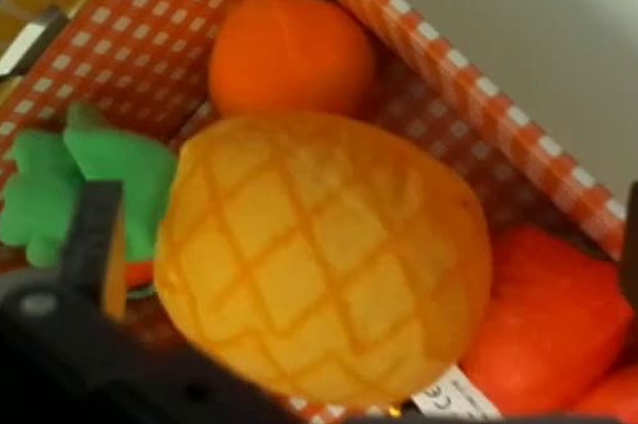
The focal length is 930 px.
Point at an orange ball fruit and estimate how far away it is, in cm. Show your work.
Pixel: (292, 53)
Opposite edges: (210, 52), (377, 52)
Apparent span = 377 - 210 = 167 px
Real span ≈ 5.7 cm
Distance from the camera = focal length * real span / apparent span = 930 * 5.7 / 167 = 31.7 cm
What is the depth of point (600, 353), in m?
0.268
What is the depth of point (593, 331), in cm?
26.7
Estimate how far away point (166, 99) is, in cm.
36.5
